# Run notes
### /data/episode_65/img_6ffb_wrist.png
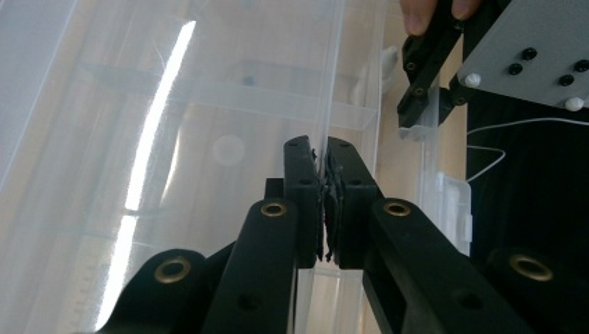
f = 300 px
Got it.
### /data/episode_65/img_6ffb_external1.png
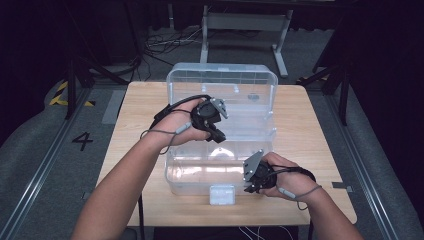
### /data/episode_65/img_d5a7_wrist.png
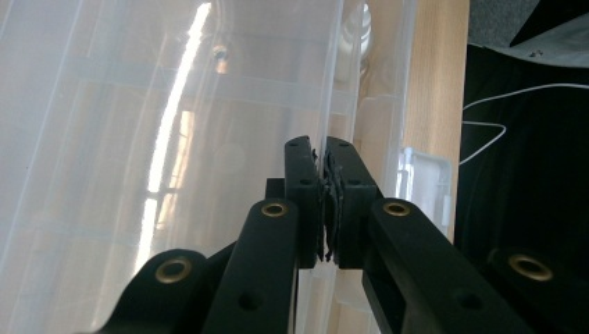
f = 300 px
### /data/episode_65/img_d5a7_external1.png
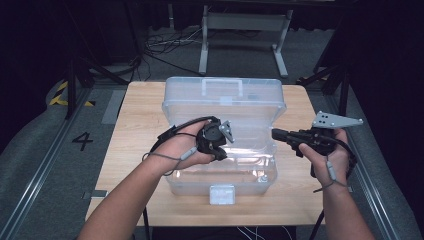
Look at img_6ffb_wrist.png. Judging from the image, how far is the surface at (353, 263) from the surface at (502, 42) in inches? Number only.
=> 4.7
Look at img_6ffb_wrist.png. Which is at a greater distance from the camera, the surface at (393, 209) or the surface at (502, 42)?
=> surface at (502, 42)
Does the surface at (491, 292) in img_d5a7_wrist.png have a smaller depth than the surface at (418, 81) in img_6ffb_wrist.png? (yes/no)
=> yes
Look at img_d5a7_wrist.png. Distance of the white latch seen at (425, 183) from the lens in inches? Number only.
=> 7.9
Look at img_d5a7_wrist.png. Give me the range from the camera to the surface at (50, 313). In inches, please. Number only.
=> 7.1
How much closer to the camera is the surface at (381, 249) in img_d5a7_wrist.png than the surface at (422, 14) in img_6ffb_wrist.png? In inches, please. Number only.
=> 3.8
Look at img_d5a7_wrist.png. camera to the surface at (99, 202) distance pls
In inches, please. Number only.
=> 7.6
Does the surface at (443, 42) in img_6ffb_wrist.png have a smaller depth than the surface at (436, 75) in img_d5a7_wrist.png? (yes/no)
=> yes
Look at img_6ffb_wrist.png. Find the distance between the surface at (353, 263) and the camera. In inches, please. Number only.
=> 3.5
